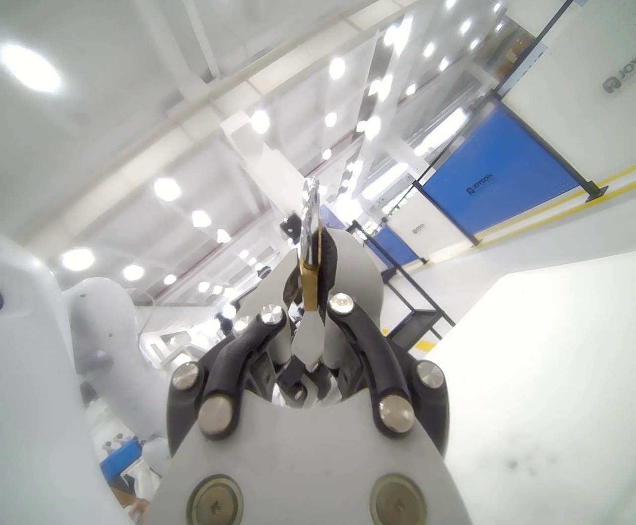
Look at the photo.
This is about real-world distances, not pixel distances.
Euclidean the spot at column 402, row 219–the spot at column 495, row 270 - 1.80m
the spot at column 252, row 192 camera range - 5.13m
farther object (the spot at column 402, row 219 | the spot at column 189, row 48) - The spot at column 402, row 219
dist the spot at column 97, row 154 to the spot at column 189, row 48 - 1.70m
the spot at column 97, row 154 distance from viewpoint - 2.82m
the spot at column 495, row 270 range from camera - 2.04m
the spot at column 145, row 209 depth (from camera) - 3.72m
